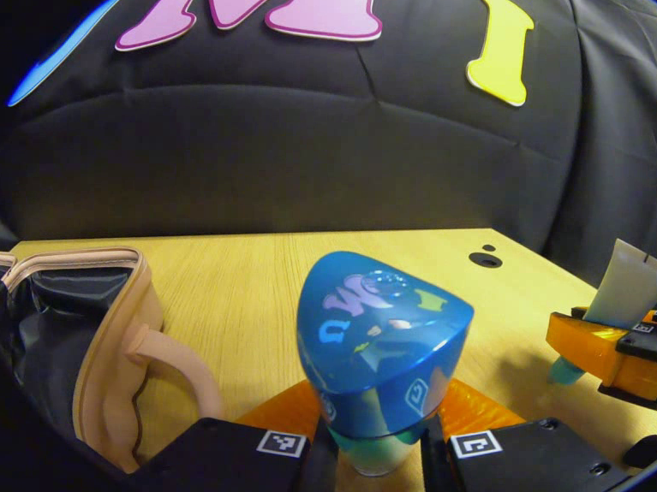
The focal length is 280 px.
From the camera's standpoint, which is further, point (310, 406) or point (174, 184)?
point (174, 184)

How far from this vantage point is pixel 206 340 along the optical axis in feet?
0.71

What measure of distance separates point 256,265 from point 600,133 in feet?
2.62

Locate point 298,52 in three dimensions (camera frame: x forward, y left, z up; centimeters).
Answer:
(25.6, 5.4, 26.2)

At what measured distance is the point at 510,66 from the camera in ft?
0.97

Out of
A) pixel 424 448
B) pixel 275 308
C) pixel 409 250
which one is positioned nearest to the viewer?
pixel 424 448

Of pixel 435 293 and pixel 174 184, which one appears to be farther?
pixel 174 184

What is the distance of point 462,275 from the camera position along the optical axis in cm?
33.3

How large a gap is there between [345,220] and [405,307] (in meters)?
0.38

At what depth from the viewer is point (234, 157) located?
0.34m

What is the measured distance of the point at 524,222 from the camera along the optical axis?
1.645 ft

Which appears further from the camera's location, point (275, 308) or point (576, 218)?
point (576, 218)

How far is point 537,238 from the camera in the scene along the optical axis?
1.728ft

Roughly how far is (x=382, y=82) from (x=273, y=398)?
1.257 ft

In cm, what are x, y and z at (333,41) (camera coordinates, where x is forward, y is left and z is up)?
(25.1, 1.3, 28.3)

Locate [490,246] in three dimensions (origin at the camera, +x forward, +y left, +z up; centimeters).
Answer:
(42.4, -27.9, 0.0)

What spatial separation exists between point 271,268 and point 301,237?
0.10 meters

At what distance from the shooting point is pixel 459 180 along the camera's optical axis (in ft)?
1.38

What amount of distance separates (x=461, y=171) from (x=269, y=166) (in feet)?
1.00

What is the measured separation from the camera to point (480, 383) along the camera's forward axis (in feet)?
0.55

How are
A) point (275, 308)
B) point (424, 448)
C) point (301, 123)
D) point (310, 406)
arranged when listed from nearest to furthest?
1. point (424, 448)
2. point (310, 406)
3. point (275, 308)
4. point (301, 123)

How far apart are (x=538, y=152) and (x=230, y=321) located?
23.83 inches

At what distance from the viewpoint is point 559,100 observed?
0.34m
